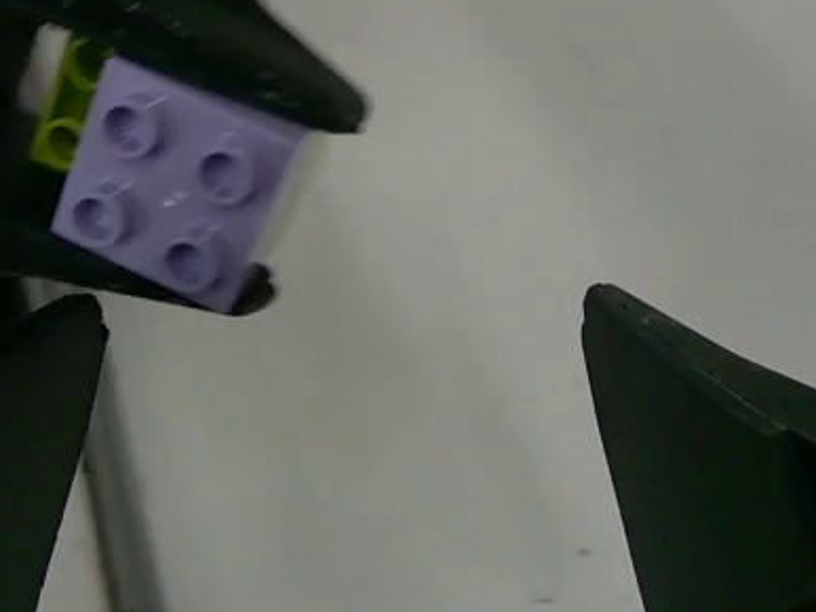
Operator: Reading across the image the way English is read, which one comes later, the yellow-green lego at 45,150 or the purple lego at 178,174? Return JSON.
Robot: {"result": "the purple lego"}
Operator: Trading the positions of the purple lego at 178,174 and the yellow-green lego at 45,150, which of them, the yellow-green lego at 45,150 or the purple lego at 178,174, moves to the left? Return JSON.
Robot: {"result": "the purple lego"}
